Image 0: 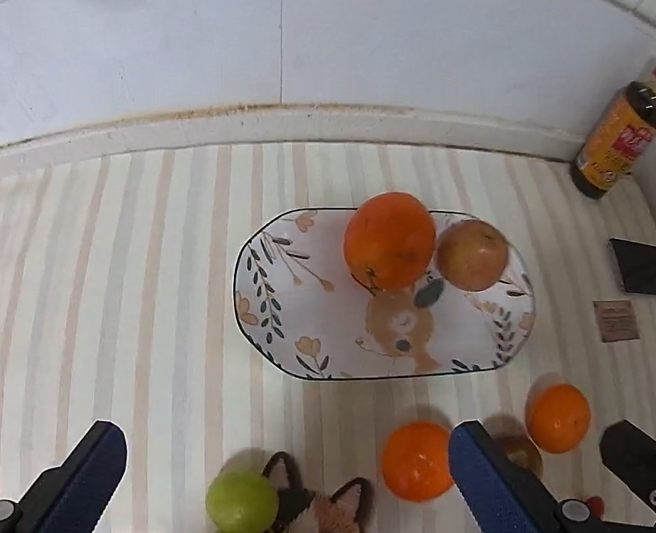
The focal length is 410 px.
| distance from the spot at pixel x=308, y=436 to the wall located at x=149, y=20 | 38.8 cm |
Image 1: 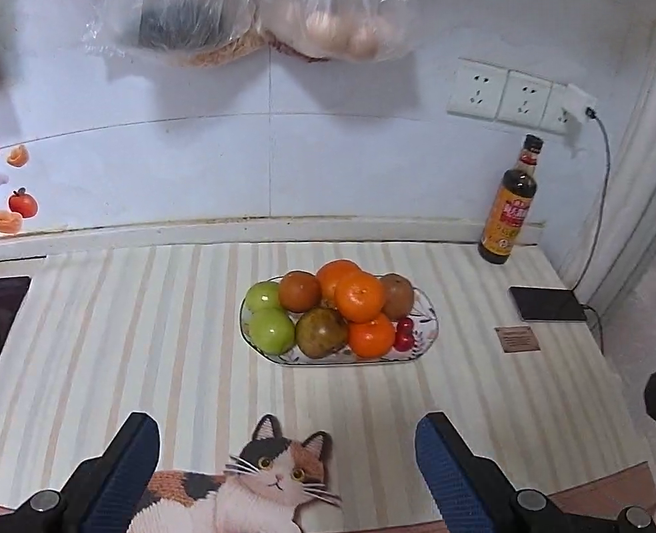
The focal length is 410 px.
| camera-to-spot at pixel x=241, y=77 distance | 51.3 cm |
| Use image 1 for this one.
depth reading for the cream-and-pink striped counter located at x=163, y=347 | 52.3 cm |
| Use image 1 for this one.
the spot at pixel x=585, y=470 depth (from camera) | 43.3 cm |
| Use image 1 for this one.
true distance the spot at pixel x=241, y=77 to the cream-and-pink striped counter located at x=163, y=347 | 39.1 cm |
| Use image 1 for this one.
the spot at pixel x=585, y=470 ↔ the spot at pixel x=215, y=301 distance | 60.1 cm |
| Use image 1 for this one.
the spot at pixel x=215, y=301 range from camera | 59.4 cm |
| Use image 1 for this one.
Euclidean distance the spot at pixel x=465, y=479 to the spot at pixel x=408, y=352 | 46.8 cm |
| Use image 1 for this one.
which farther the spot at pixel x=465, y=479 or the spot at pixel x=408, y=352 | the spot at pixel x=408, y=352 |
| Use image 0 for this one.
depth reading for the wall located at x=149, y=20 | 29.2 cm |
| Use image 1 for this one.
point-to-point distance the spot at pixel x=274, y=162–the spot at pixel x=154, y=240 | 25.2 cm |
